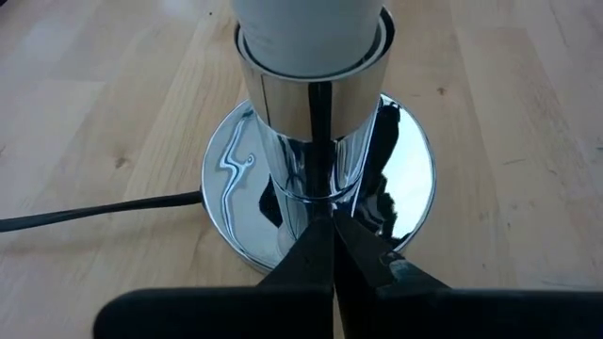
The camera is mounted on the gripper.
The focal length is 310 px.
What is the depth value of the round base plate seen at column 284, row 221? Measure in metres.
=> 0.119 m
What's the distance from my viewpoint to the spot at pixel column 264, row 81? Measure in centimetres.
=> 6.8 cm
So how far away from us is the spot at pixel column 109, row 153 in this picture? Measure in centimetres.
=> 15.8 cm
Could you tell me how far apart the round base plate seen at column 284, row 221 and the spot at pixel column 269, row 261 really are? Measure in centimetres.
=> 1.6 cm
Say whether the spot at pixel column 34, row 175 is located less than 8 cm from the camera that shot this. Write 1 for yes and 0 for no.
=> 0
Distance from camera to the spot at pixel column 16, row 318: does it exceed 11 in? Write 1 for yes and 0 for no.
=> 0
